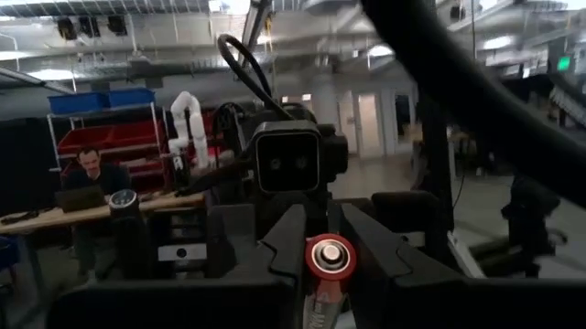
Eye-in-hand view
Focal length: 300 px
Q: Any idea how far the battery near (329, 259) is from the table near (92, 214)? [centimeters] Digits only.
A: 275.3
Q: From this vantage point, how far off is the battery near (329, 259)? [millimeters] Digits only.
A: 82
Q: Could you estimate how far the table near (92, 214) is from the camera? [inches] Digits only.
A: 90.5
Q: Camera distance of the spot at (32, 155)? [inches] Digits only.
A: 128.6
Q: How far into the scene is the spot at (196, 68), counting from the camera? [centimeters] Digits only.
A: 430.1
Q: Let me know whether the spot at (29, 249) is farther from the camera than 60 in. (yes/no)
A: yes
